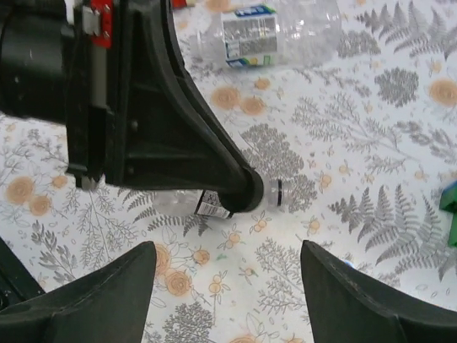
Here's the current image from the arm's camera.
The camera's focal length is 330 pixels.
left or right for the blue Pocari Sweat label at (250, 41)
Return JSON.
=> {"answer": "right"}
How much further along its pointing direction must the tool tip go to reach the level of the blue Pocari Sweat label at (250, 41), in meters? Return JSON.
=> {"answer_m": 0.344}
